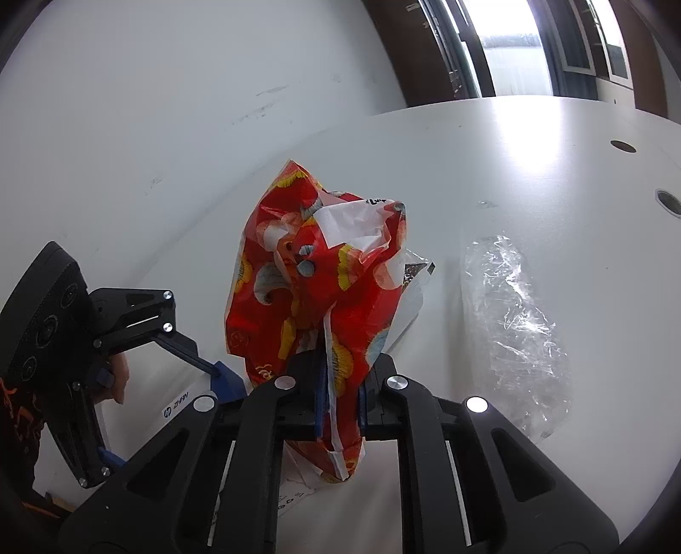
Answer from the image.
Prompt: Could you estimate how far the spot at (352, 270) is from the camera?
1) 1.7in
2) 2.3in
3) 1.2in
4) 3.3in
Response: 4) 3.3in

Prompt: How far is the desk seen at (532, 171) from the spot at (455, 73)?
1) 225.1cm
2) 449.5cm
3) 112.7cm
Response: 1) 225.1cm

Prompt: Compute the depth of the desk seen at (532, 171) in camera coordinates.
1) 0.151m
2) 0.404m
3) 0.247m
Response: 3) 0.247m

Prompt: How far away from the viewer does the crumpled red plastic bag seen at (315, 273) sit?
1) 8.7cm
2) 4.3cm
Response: 1) 8.7cm

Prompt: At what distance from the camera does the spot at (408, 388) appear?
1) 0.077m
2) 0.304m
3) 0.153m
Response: 1) 0.077m

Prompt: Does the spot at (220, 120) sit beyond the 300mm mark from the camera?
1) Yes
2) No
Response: 1) Yes

